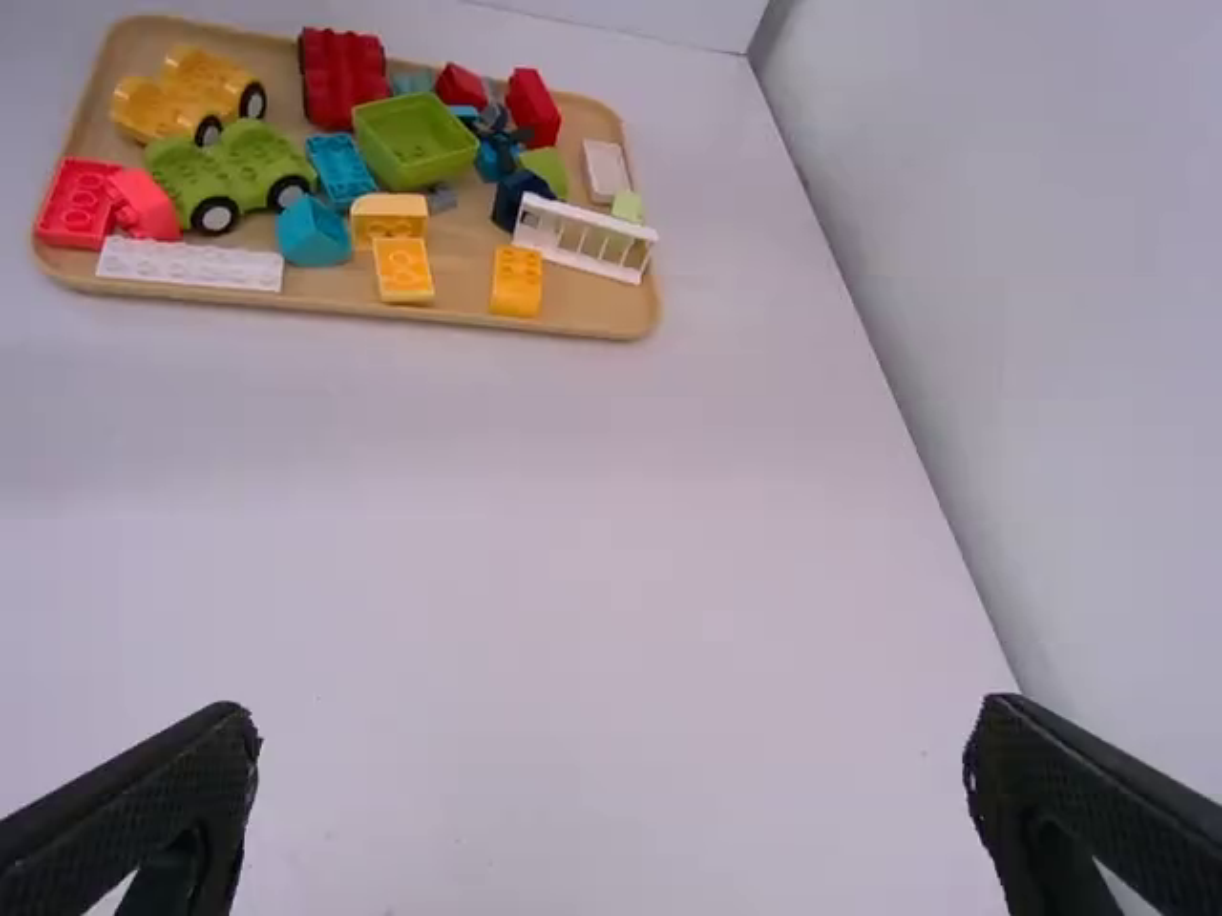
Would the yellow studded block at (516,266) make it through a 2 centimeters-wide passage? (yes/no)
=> no
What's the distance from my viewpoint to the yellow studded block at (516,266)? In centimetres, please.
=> about 49.5 centimeters
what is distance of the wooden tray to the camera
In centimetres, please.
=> about 52.2 centimeters
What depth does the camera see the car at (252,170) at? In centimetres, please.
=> about 46.7 centimeters
